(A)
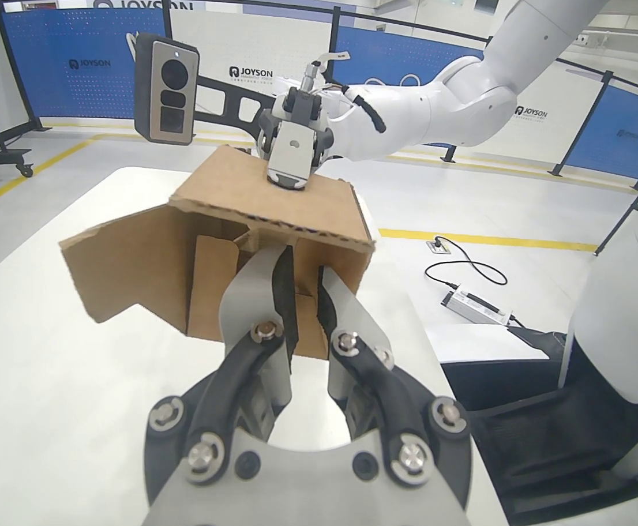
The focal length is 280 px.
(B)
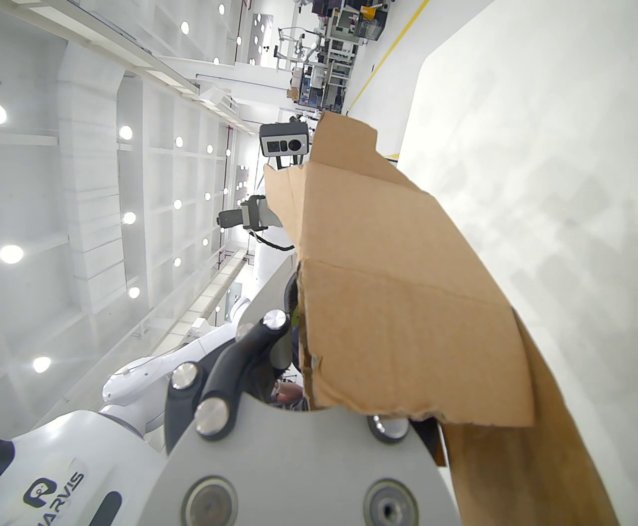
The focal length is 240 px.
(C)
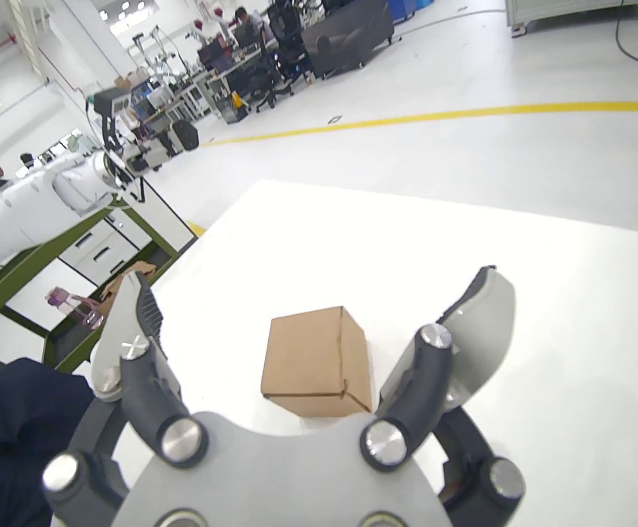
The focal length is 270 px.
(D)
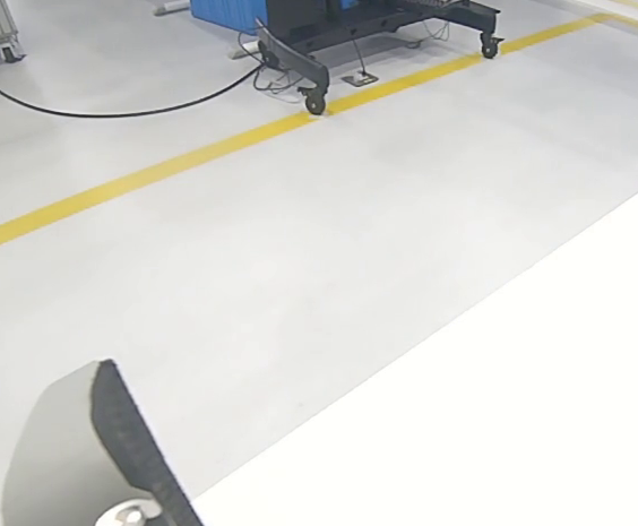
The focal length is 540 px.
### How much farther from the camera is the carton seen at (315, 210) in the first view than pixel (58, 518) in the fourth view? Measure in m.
0.03 metres.

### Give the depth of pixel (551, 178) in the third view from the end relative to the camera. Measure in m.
About 0.19 metres.

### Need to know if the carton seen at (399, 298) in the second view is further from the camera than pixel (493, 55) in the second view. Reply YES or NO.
NO.

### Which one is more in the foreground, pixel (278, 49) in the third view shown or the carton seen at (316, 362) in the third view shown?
The carton seen at (316, 362) in the third view shown.

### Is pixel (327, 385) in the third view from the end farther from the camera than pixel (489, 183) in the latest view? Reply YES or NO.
NO.

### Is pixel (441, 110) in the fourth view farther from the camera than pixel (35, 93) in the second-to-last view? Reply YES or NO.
NO.

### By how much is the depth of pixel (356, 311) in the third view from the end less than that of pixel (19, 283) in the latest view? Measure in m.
1.44 metres.

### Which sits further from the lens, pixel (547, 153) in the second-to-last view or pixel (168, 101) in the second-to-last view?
Pixel (168, 101) in the second-to-last view.

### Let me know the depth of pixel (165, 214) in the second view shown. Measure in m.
About 5.25 metres.

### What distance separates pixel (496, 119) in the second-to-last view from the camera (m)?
About 1.48 metres.

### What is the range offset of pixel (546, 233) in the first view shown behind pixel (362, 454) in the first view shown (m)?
About 2.06 metres.

